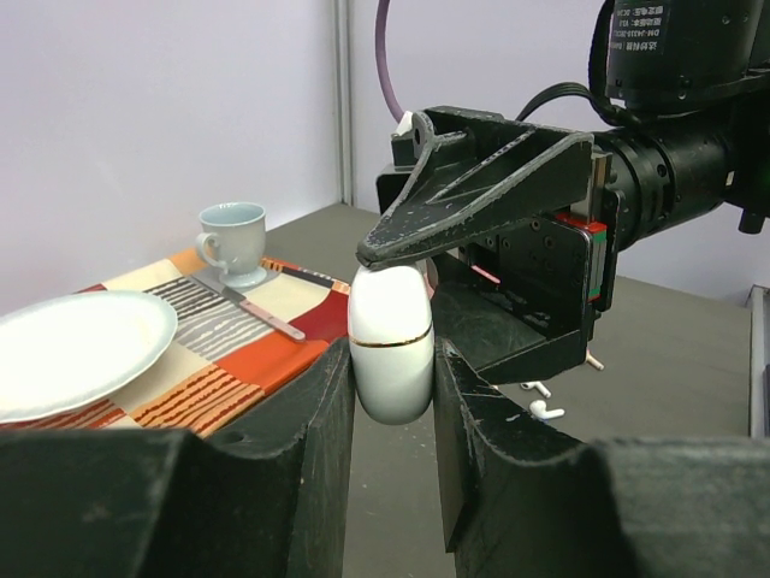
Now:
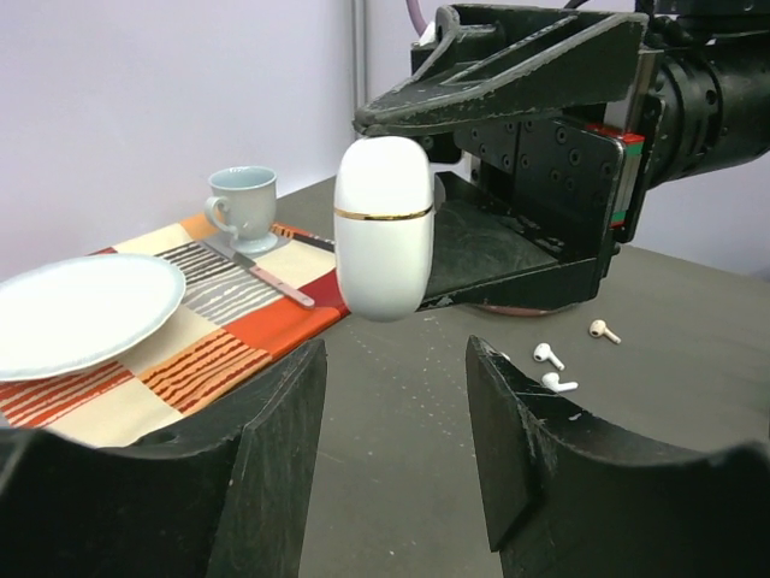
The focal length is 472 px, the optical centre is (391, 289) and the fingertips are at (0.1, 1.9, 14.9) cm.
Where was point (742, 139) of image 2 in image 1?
[696, 199]
